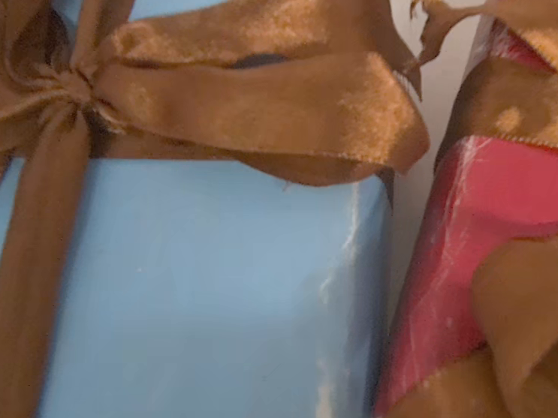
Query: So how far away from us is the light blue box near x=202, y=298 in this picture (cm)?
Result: 10
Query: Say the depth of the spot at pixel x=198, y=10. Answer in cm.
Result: 12
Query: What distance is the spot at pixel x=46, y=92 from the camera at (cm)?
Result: 12
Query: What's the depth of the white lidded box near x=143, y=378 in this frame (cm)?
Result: White lidded box not visible
